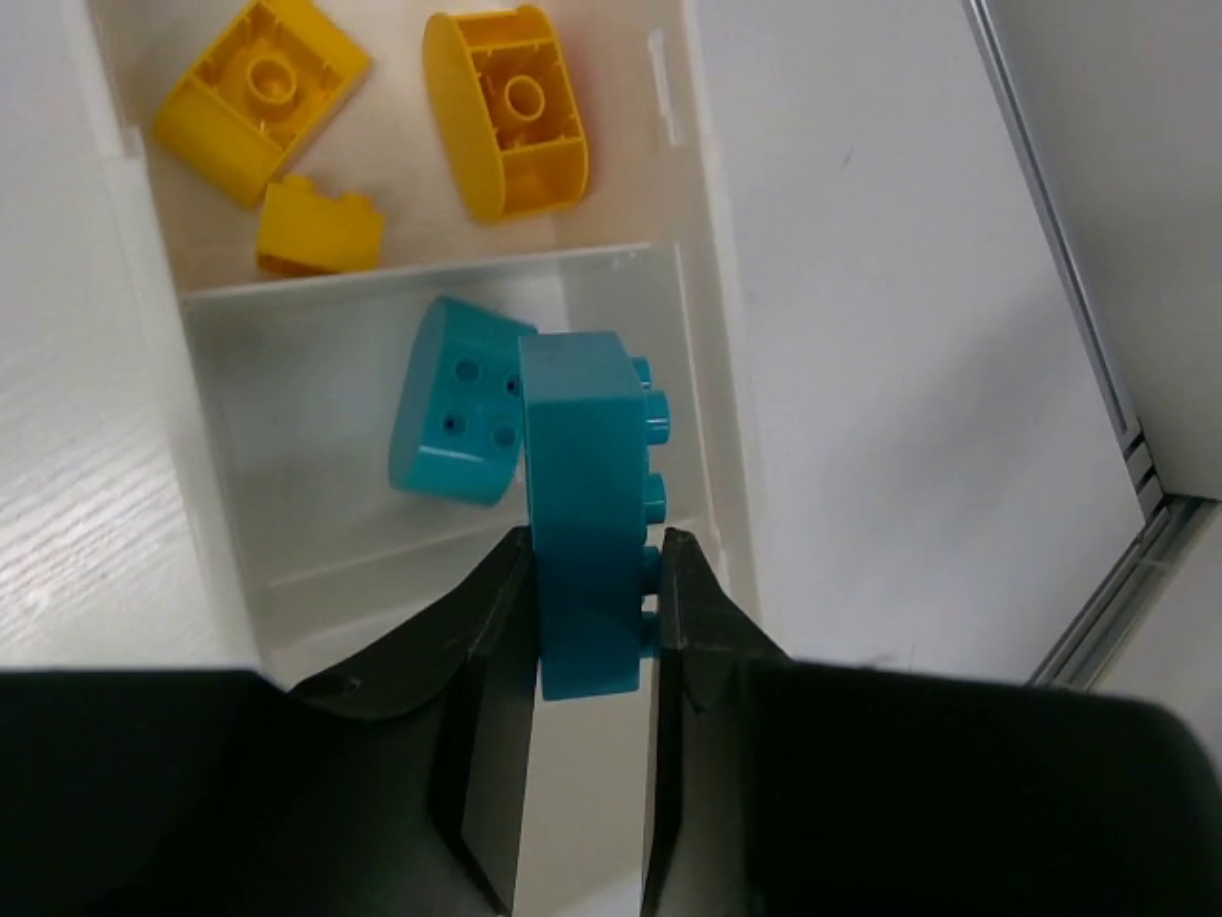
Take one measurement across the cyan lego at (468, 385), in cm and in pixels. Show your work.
True size ≈ 5.7 cm
Edges: (444, 495), (485, 310)
Size in pixels = √((485 - 444)² + (495 - 310)²) = 189 px
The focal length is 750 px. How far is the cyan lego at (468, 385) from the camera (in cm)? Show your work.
Distance from the camera = focal length · true size / size in pixels = 750 · 5.7 / 189 = 22.6 cm
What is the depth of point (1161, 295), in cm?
45.9
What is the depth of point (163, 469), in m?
0.226
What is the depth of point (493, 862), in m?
0.071
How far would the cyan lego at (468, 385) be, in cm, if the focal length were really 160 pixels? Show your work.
Distance from the camera = focal length · true size / size in pixels = 160 · 5.7 / 189 = 4.8 cm
